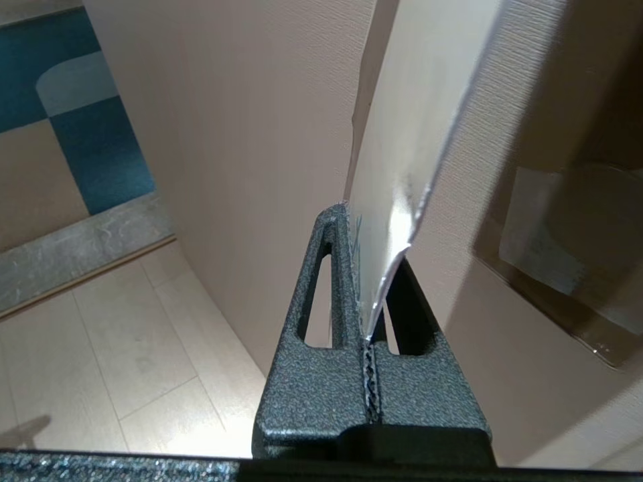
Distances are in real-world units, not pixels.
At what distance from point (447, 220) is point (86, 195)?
1.502 meters

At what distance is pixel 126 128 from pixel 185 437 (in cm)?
123.1

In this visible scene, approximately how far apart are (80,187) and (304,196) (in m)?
1.399

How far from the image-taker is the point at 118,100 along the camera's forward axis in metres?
1.787

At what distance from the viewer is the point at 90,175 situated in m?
1.502

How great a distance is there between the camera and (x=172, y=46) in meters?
0.446

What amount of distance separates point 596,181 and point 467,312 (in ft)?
0.383

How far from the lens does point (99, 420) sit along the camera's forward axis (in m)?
0.976

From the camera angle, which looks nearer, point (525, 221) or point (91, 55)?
point (525, 221)

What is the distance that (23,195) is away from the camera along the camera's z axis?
1.440m

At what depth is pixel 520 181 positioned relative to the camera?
15.3 centimetres

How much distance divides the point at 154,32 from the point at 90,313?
0.923 m

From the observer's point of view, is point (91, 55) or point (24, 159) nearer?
point (24, 159)

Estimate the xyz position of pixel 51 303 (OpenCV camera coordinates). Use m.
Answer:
(-0.756, 0.175, 1.172)

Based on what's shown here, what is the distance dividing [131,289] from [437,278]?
3.775 feet

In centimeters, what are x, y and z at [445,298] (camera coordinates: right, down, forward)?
(6.9, 3.2, 24.3)

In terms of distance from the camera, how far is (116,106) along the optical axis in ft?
5.798

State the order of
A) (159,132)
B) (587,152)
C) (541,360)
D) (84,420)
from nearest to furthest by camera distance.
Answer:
(587,152)
(541,360)
(159,132)
(84,420)

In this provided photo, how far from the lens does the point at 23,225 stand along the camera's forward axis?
1.348 metres

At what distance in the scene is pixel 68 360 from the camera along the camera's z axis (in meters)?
1.070

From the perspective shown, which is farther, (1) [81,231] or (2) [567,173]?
(1) [81,231]

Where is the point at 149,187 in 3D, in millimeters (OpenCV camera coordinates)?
(-590, -184, 1457)

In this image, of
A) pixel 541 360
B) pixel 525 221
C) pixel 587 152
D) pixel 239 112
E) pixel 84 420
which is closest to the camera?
pixel 587 152
